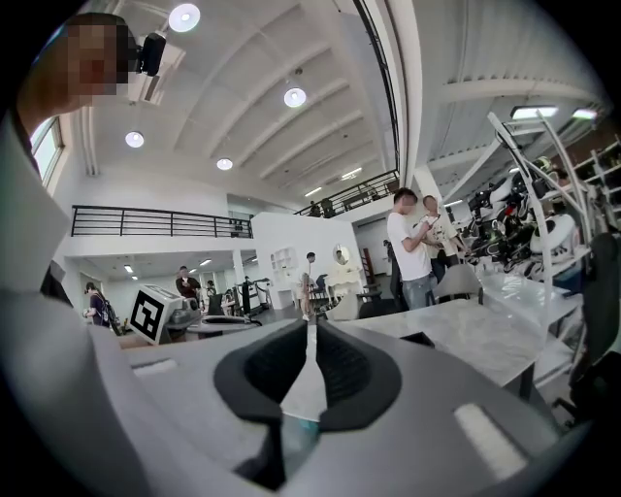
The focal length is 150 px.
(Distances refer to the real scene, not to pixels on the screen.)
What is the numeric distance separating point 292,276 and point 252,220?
9.840 feet

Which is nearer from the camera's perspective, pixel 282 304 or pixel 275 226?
pixel 282 304

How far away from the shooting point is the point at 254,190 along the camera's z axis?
6.664 meters

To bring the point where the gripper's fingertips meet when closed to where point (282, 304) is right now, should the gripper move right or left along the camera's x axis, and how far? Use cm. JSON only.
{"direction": "left", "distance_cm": 92.9}

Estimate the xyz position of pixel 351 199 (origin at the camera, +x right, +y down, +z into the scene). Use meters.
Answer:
(1.631, -1.971, 5.682)

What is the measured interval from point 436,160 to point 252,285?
20.242 ft

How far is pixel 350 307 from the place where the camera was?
1.309m

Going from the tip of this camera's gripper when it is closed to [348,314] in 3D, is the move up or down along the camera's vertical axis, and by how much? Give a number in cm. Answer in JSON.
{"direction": "down", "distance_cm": 57.4}

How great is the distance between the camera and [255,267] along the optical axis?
20.397 feet

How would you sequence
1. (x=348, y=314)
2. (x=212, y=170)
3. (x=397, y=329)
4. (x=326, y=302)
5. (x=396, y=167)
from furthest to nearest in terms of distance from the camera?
(x=212, y=170)
(x=396, y=167)
(x=326, y=302)
(x=348, y=314)
(x=397, y=329)

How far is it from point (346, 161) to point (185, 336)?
8.815 metres

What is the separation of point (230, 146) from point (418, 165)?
6.567 metres

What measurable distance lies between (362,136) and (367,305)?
7.246 metres

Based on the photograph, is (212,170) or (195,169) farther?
(212,170)

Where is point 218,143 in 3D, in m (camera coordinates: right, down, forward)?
(-3.591, -4.062, 4.402)

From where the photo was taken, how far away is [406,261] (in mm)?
1278

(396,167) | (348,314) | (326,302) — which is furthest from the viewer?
(396,167)

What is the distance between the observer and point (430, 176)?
6.918 ft

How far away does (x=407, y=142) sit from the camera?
6.160 ft

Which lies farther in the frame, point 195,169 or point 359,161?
point 359,161

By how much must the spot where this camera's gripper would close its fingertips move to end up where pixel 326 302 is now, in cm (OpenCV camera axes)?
(43.2, 149.5, 390.4)

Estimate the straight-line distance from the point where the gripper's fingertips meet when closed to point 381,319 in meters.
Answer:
0.916

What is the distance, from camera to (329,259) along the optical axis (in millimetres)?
4281

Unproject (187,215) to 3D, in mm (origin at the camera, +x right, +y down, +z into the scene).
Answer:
(-4241, -1130, 4089)

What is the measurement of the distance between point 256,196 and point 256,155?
1921mm

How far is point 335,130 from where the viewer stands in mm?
5139

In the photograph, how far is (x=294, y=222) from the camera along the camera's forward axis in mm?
4883
